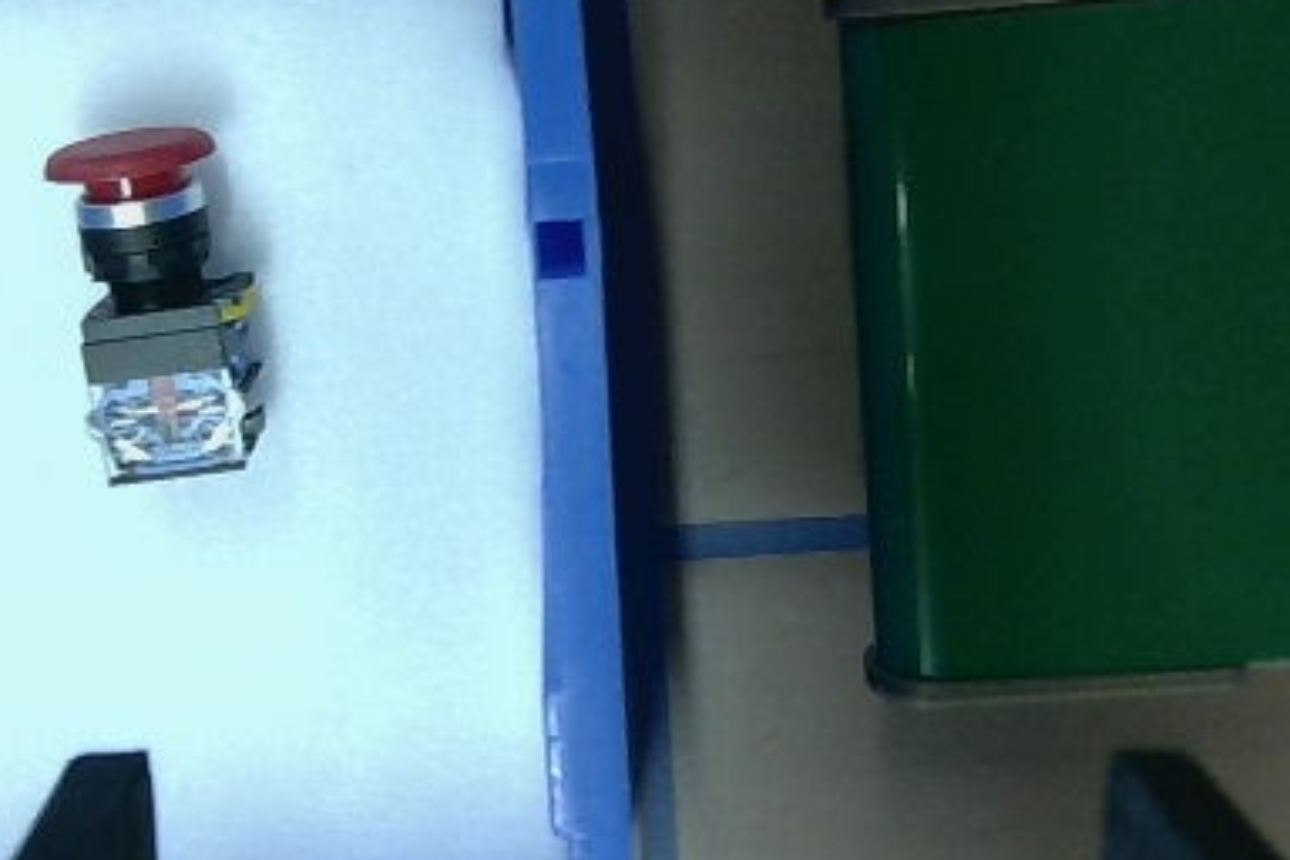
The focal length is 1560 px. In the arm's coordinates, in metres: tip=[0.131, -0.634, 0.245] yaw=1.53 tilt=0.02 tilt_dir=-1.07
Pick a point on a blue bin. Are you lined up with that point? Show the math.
Blue bin: at (582, 418)
Where the gripper would land: (610, 476)
Error right in the picture ≈ -0.004 m
Error up in the picture ≈ 0.011 m
Picture right, in the arm's axes = (cos(yaw), sin(yaw)) = (cos(1.53), sin(1.53)) = (0.041, 0.999)
Picture up, in the arm's axes = (-sin(yaw), cos(yaw)) = (-0.999, 0.041)
Move = error right × picture right + error up × picture up = -0.004 × (0.041, 0.999) + 0.011 × (-0.999, 0.041) = (-0.011, -0.004) m
Target = tip + move = (0.131, -0.634) + (-0.011, -0.004) = (0.120, -0.638) m
Length of the move = √((-0.011)² + (-0.004)²) = 0.012 m
Lined up (within 0.02 m)? 0.012 < 0.02, so yes
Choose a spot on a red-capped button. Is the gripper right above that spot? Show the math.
Red-capped button: at (166, 304)
Where the gripper would land: (610, 476)
Error right in the picture ≈ -0.098 m
Error up in the picture ≈ 0.017 m
Picture right, in the arm's axes = (cos(yaw), sin(yaw)) = (cos(1.53), sin(1.53)) = (0.041, 0.999)
Picture up, in the arm's axes = (-sin(yaw), cos(yaw)) = (-0.999, 0.041)
Move = error right × picture right + error up × picture up = -0.098 × (0.041, 0.999) + 0.017 × (-0.999, 0.041) = (-0.021, -0.097) m
Target = tip + move = (0.131, -0.634) + (-0.021, -0.097) = (0.110, -0.731) m
Length of the move = √((-0.021)² + (-0.097)²) = 0.099 m
Lined up (within 0.02 m)? 0.099 ≥ 0.02, so no
